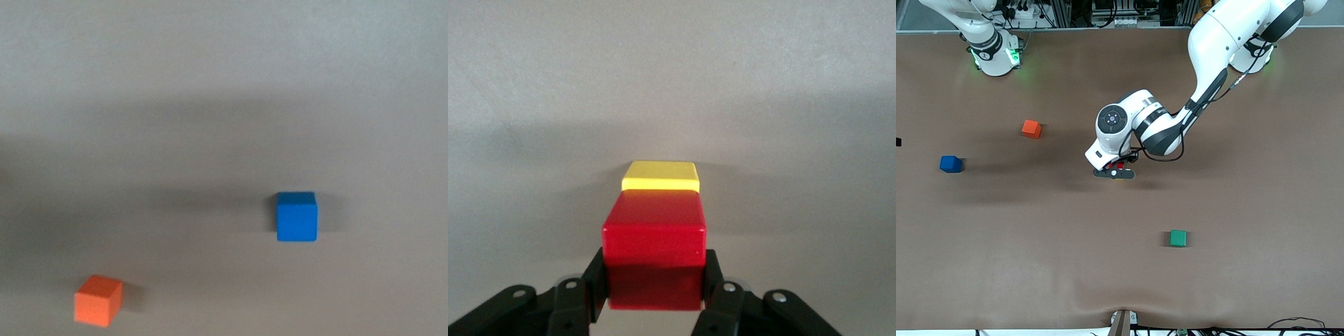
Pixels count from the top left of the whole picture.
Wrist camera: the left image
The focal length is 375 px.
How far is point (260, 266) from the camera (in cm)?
54.0
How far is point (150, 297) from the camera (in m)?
0.574
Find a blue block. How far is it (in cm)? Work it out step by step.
Position in the image: (297, 216)
Edges: (297, 192), (297, 241)
Size in pixels = 241 - 192 = 49 px
Actual size ≈ 6.4 cm
Depth = focal length × actual size / size in pixels = 375 × 6.4 / 49 = 49.0 cm
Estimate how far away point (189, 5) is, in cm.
42.0
